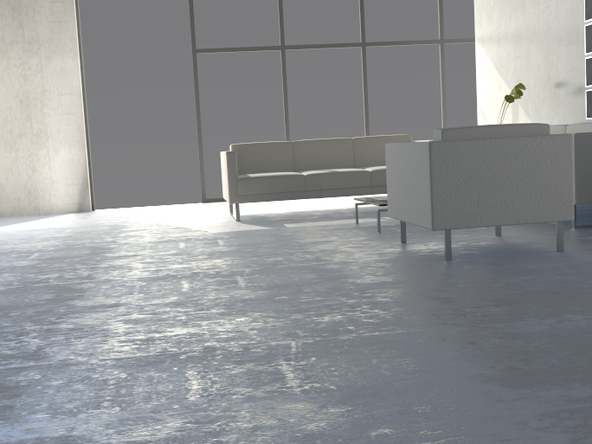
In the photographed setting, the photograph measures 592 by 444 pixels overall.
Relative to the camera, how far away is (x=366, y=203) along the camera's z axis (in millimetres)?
5775

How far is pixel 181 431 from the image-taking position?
169 centimetres

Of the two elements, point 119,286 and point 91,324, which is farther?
point 119,286

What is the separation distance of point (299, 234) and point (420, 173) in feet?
4.97

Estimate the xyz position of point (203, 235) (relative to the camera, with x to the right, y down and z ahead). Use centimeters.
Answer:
(-66, 10, 552)

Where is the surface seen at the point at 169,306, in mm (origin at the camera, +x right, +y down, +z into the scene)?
(-506, 339, 3051)

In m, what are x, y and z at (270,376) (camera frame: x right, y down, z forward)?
(-0.07, 0.41, 2.05)

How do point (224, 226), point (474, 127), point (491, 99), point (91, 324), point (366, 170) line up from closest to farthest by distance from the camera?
1. point (91, 324)
2. point (474, 127)
3. point (224, 226)
4. point (366, 170)
5. point (491, 99)

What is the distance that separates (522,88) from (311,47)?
295 cm

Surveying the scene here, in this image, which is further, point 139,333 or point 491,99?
point 491,99

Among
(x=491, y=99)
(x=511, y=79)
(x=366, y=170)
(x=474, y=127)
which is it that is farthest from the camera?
(x=491, y=99)

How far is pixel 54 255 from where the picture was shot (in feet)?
15.9

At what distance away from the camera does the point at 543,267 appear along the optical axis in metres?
3.51

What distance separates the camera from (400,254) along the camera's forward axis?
13.5 feet

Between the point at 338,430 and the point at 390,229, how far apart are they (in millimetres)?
3693

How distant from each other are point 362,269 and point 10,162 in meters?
5.90

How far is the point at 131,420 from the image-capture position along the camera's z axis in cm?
177

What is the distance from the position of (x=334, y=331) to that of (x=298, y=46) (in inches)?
270

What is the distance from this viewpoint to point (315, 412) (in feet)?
5.79

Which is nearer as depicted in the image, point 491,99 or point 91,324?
point 91,324

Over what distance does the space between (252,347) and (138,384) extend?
434mm

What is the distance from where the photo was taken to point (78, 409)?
6.11ft

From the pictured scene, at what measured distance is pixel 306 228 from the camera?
223 inches
